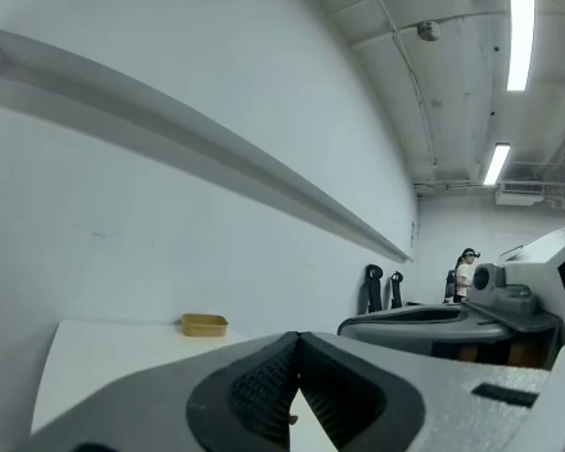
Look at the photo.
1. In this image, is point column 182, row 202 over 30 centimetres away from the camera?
yes
